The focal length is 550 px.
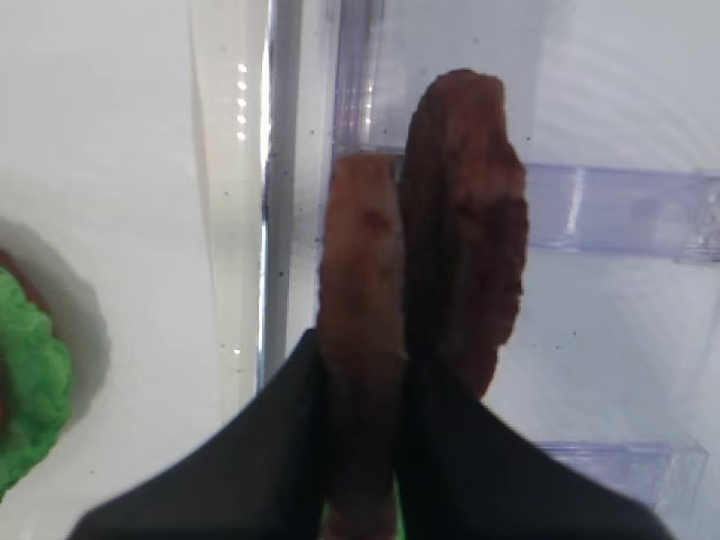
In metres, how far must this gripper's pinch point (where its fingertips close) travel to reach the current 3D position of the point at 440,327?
0.020

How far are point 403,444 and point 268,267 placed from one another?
4.84 inches

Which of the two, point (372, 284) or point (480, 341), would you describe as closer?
point (372, 284)

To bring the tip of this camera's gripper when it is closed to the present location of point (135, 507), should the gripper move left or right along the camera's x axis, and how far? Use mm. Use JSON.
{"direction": "left", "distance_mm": 23}

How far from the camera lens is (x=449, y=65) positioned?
0.634ft

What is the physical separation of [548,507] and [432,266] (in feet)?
0.271

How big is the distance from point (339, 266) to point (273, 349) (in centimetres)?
13.1

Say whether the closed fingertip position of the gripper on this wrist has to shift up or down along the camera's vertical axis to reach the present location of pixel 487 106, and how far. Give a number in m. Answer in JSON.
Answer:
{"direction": "up", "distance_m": 0.059}

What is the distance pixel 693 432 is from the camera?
0.256 m

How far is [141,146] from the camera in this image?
0.192 metres

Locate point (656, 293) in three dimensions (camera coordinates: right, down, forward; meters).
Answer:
(0.122, 0.017, 0.231)

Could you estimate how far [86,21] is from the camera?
17.7cm

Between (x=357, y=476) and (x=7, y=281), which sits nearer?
(x=357, y=476)

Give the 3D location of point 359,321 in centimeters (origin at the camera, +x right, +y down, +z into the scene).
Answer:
(-0.1, 1.2, 9.7)

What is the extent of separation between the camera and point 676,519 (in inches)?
10.72

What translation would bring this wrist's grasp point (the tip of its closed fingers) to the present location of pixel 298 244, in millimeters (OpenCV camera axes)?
(-24, -28, 88)

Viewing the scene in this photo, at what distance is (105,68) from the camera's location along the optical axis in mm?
182

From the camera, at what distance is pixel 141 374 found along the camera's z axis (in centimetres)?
22.0

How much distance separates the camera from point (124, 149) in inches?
7.53

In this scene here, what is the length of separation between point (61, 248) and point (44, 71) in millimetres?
61

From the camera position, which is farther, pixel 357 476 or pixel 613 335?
pixel 613 335

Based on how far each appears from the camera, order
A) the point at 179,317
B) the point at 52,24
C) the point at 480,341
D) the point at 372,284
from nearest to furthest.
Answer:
the point at 372,284 → the point at 480,341 → the point at 52,24 → the point at 179,317

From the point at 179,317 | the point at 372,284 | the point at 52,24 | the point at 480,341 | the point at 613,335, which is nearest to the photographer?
the point at 372,284

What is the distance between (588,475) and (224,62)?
0.238 m

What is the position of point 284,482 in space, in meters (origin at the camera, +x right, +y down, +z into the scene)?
(-0.009, 0.026, 0.064)

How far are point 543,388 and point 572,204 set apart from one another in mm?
83

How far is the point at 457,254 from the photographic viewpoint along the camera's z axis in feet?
0.384
